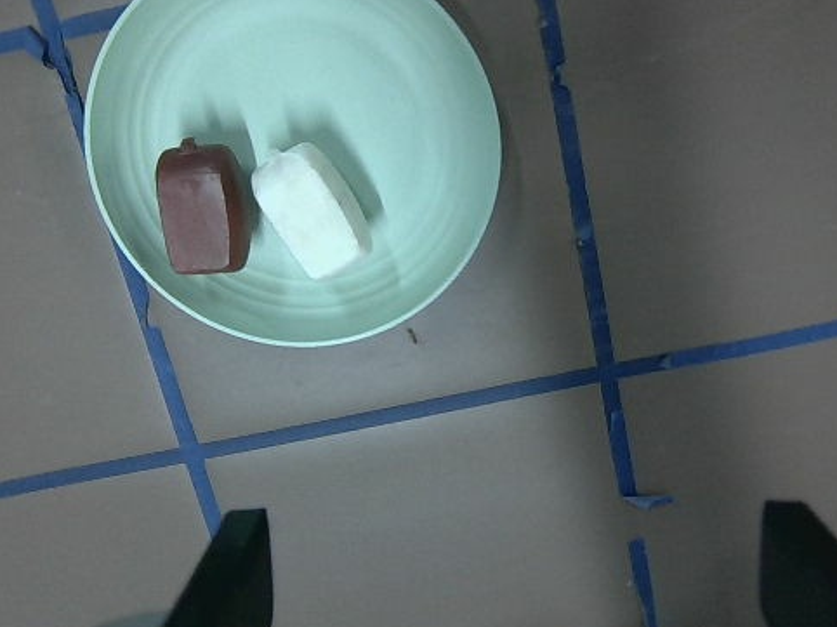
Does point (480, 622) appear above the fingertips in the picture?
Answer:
No.
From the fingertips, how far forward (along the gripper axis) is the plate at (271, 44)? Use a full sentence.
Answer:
The forward distance from the fingertips along the gripper's pointing direction to the plate at (271, 44) is 24.8 centimetres.
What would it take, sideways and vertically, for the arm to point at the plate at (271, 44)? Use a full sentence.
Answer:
Lining up the fingers on the plate at (271, 44) means moving them 10.0 centimetres to the left and 12.5 centimetres up.
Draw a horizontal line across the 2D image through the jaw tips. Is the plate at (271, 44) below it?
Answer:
No.
